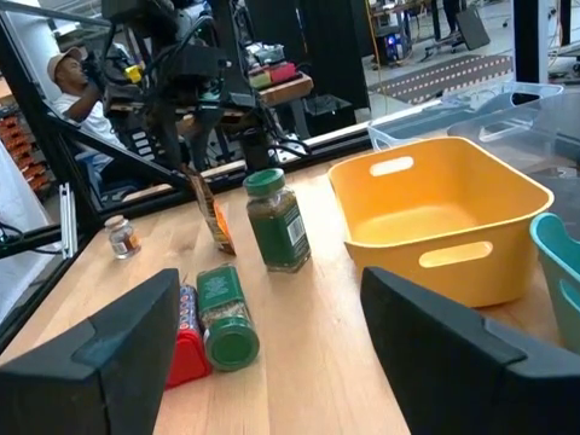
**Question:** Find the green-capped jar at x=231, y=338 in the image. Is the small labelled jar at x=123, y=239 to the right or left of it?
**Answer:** Left.

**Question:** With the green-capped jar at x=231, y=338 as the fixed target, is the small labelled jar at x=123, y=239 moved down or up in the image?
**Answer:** Down.

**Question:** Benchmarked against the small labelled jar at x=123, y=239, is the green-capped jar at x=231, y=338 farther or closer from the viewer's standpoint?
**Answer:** Closer.

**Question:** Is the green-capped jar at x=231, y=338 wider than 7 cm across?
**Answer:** No.

